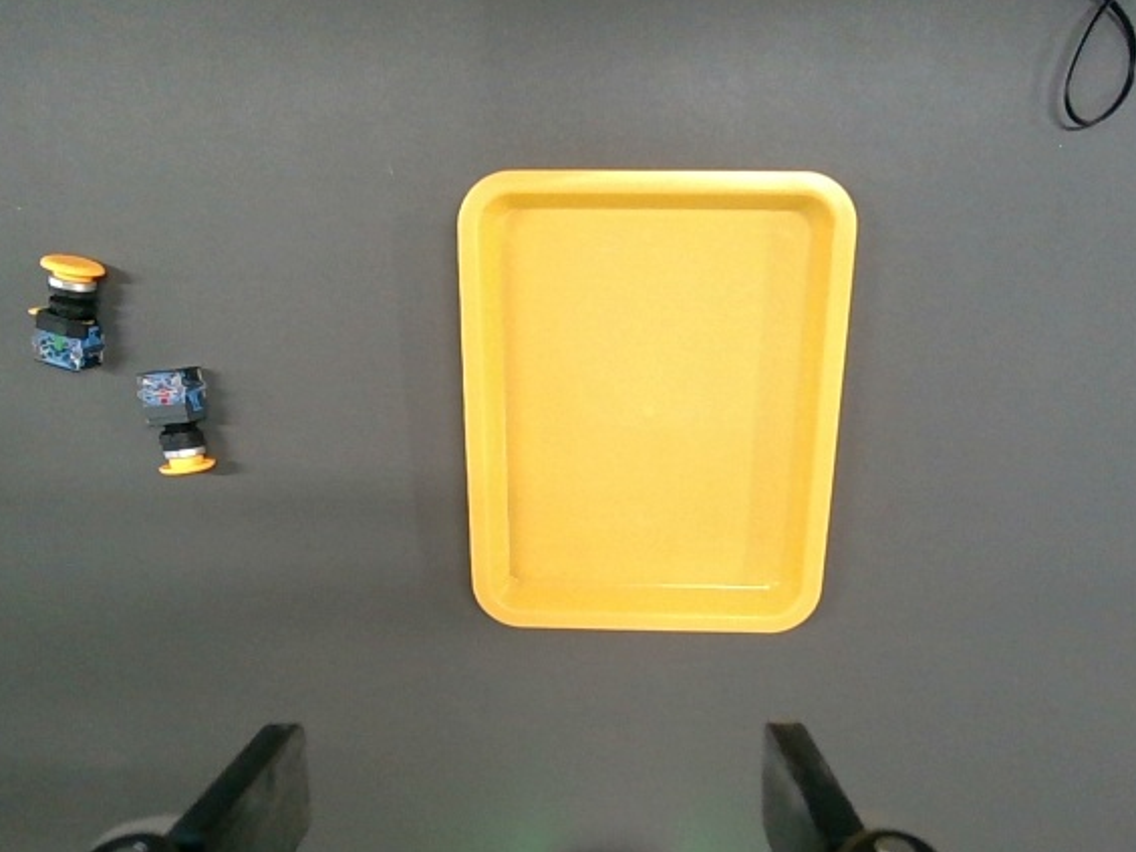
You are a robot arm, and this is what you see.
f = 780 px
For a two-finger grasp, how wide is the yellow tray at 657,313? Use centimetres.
26.3

